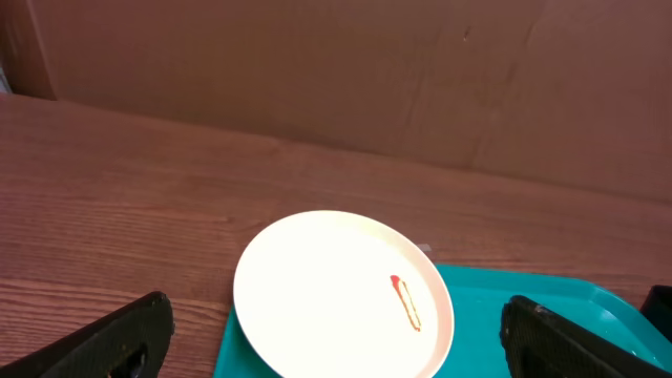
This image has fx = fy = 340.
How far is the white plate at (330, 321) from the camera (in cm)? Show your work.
Physical span ≈ 18.2 cm
Edge pixels: (234, 295), (447, 293)
Apparent span = √((447 - 234)² + (295 - 293)²) = 213 px
Distance = focal length · physical span / apparent span = 340 · 18.2 / 213 = 29.1 cm
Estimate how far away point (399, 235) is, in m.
0.346
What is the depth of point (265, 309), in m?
0.270
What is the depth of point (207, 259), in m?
0.325
